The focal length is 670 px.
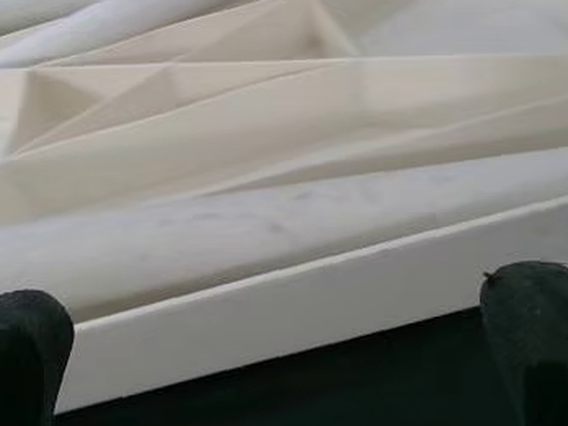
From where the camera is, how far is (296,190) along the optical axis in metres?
0.18

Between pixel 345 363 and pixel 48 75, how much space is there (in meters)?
0.22

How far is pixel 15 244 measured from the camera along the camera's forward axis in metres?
0.18

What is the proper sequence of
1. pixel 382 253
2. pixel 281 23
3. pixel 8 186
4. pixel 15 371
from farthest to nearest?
pixel 281 23 → pixel 8 186 → pixel 382 253 → pixel 15 371

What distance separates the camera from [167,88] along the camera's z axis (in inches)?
11.09

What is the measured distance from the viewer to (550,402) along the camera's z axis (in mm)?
81

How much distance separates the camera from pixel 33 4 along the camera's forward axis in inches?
15.49

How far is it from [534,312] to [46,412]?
6.6 centimetres

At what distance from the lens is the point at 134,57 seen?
13.04 inches

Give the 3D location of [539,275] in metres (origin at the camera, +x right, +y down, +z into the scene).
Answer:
(0.035, 0.009, 0.093)

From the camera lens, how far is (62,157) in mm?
235

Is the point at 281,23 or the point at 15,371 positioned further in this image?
the point at 281,23

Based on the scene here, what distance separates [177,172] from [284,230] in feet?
0.28

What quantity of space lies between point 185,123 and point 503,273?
0.16m

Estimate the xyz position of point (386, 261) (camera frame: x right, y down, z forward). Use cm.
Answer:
(2.4, 1.2, 16.1)

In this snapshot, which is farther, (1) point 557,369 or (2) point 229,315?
(2) point 229,315

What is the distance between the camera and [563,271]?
0.306 ft

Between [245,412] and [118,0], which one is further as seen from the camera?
[118,0]

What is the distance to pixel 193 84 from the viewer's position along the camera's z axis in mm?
282

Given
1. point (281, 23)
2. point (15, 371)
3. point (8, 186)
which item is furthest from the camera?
point (281, 23)

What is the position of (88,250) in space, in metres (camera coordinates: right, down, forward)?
(-0.053, 0.010, 0.175)

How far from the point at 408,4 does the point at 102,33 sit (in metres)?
0.16

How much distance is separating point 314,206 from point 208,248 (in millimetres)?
30
